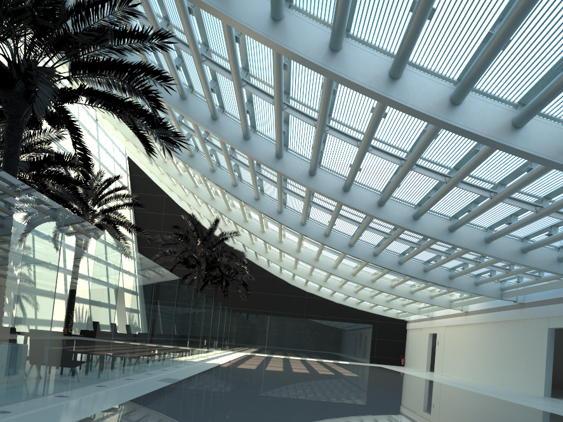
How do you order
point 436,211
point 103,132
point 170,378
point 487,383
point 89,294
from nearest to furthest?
point 89,294, point 170,378, point 436,211, point 487,383, point 103,132

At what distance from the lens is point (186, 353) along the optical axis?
18536 millimetres

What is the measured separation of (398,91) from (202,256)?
20.0 m

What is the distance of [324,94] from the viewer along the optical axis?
32.7ft

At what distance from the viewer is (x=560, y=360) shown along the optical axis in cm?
2460

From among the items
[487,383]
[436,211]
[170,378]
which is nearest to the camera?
[170,378]

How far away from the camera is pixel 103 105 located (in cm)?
961

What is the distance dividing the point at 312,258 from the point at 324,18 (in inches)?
719

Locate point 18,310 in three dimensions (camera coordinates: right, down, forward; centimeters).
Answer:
(-319, 120, 666)

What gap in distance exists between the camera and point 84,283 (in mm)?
8793

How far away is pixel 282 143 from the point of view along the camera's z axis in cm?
1359

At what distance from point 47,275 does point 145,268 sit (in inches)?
198

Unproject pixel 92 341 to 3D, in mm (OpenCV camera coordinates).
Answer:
(-3223, 2206, 9282)

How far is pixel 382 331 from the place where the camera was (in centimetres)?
3776

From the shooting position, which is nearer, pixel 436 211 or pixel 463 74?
pixel 463 74

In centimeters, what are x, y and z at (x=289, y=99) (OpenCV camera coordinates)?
(16, -224, 1197)

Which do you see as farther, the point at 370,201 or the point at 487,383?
the point at 487,383

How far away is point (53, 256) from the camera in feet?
25.1

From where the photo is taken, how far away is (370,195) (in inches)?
563

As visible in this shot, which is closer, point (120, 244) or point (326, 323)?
point (120, 244)

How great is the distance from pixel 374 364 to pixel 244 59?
2871 cm

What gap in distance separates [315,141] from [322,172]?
2.32 m

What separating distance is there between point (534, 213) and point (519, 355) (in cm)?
1021
